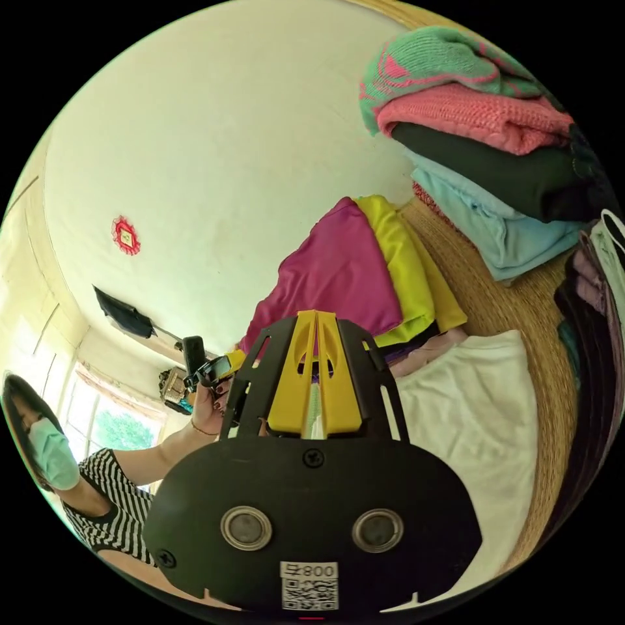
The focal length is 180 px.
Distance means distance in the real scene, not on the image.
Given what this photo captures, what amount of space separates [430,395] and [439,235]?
38.7 cm

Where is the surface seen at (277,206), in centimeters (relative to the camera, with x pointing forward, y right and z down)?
(57.5, -13.6, -38.8)

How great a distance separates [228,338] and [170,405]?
2.323 meters

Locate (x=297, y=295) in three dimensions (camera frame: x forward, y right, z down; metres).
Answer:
(0.381, -0.036, -0.042)

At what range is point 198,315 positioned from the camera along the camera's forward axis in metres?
1.130

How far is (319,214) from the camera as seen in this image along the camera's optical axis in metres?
0.593

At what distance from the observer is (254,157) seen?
43.8 cm

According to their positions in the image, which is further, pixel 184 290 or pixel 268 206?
pixel 184 290

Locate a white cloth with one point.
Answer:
[474,417]

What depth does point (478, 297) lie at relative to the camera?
251 mm

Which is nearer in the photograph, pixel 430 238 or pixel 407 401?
pixel 407 401

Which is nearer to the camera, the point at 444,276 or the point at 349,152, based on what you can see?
the point at 444,276

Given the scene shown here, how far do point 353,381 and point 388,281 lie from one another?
187 millimetres

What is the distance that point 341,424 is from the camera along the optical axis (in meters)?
0.059

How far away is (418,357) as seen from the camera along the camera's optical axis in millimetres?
274

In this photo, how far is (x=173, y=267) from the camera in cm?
79.5

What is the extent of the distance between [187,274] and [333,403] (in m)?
1.067

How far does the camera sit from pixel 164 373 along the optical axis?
2.254 meters
